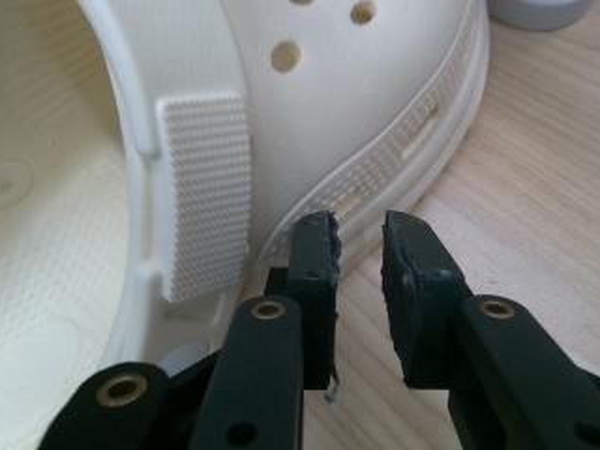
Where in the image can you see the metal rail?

I'd need a view that shows the metal rail, and this one doesn't.

